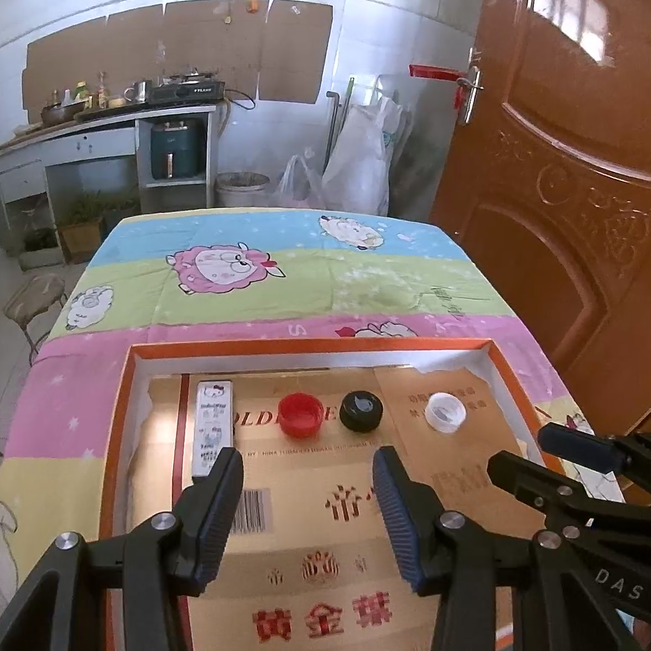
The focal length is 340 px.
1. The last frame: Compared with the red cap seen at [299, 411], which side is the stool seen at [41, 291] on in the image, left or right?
left
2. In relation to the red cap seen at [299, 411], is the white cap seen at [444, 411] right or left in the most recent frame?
right
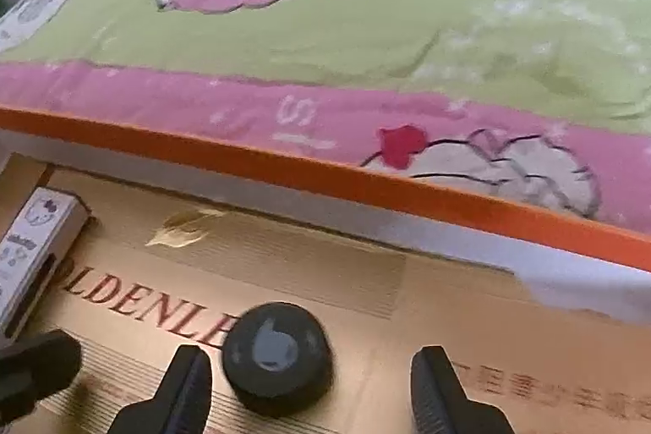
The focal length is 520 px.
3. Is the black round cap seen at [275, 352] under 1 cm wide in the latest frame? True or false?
false
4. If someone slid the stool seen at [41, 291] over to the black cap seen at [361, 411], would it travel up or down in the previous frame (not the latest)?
down
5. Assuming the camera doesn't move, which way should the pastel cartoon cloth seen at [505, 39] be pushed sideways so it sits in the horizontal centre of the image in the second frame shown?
left
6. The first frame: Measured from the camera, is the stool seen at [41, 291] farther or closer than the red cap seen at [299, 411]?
farther
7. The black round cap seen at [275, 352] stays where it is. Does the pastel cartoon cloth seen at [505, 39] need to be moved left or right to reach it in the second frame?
left
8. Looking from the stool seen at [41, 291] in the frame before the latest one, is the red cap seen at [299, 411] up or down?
down
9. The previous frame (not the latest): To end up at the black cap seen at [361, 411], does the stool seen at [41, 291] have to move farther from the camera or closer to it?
closer
